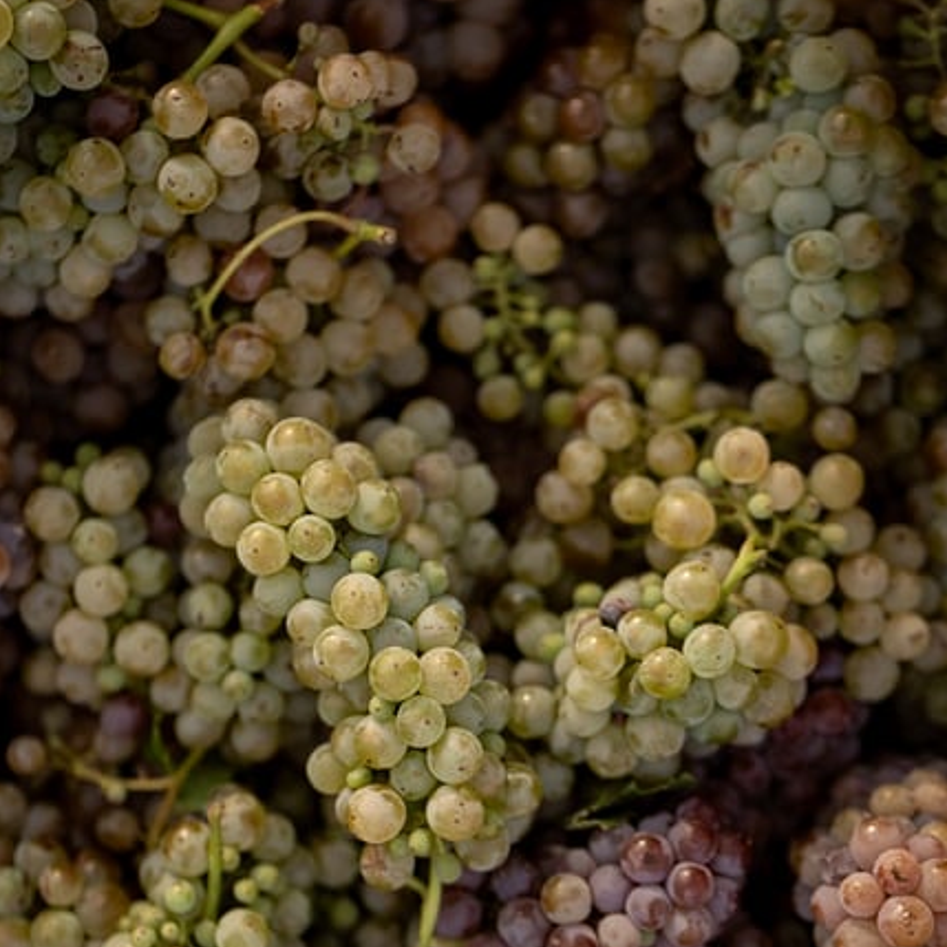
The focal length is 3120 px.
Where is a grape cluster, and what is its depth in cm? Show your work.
Position in the image: (363, 639)
Edges: (239, 405), (482, 864)
Span in the image = √((482 − 239)² + (864 − 405)²) = 519 px
Actual span ≈ 13.5 cm
Depth = focal length × actual span ÷ span in the image = 3120 × 13.5 ÷ 519 = 81.2 cm
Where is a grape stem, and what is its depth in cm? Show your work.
Position in the image: (283, 228)
Edges: (197, 299), (382, 224)
Span in the image = √((382 − 197)² + (299 − 224)²) = 200 px
Actual span ≈ 5.3 cm
Depth = focal length × actual span ÷ span in the image = 3120 × 5.3 ÷ 200 = 82.7 cm
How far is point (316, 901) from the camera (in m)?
0.876
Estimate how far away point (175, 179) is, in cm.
81.6
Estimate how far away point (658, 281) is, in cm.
91.1
